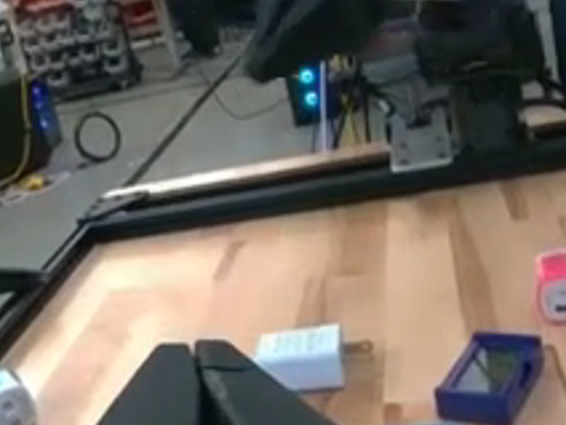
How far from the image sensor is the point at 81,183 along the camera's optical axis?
4.078m

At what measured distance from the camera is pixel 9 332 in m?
0.633

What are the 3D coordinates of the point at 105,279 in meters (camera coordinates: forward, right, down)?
(0.719, -0.151, 0.057)

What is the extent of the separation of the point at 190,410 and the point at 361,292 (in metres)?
0.525

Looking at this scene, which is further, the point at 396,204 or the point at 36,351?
the point at 396,204

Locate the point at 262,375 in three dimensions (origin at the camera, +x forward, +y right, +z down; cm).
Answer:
(9.5, -0.3, 1.8)

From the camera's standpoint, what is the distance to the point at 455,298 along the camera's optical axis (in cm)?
57.0

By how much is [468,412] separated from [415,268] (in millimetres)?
193

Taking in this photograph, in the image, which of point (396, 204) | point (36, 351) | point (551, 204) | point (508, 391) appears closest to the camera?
point (508, 391)

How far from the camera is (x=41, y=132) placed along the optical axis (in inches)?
171.72

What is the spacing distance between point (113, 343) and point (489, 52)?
1.245 ft

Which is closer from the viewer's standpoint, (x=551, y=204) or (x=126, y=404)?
(x=126, y=404)

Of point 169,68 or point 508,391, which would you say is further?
point 169,68

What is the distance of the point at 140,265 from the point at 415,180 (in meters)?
0.243

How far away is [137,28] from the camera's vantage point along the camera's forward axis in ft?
16.421

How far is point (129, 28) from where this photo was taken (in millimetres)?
4989

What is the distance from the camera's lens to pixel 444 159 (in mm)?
766

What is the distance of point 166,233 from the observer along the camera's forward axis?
79.9 cm

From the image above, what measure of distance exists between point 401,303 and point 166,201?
1.121ft

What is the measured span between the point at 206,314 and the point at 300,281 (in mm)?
72

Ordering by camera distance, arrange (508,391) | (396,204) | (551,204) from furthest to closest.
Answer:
(396,204)
(551,204)
(508,391)

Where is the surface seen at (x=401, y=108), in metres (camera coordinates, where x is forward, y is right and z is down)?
(0.795, 0.099, -0.091)

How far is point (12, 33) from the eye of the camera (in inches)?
187.69
